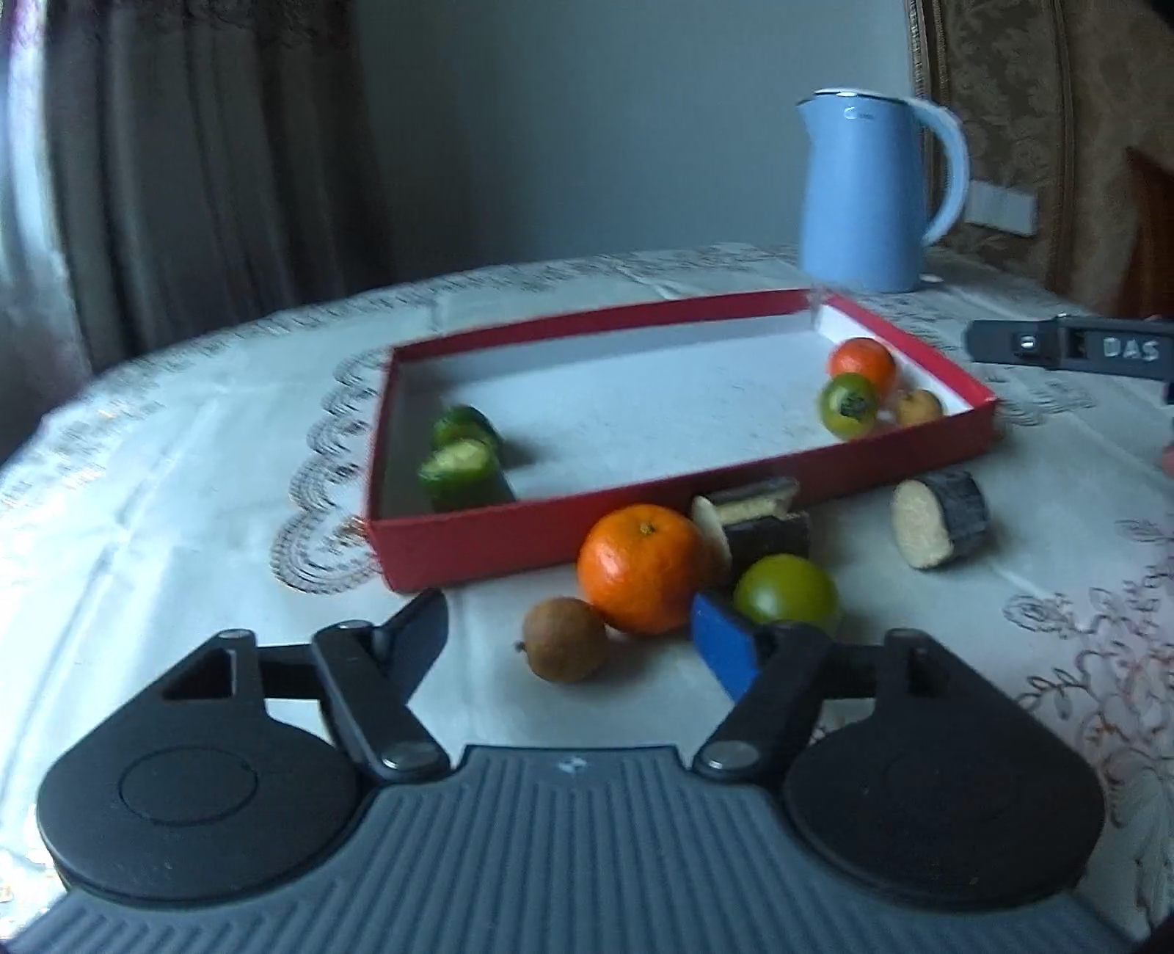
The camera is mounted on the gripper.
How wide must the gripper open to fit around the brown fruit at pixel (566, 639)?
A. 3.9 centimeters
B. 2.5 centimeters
B
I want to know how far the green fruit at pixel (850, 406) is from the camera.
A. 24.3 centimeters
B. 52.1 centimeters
A
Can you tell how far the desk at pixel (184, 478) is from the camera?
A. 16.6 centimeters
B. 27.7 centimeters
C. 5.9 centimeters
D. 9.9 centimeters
B
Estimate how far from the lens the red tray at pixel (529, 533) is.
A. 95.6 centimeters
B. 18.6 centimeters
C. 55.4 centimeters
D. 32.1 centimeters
B
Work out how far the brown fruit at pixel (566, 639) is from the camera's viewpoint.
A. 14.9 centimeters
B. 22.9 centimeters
A
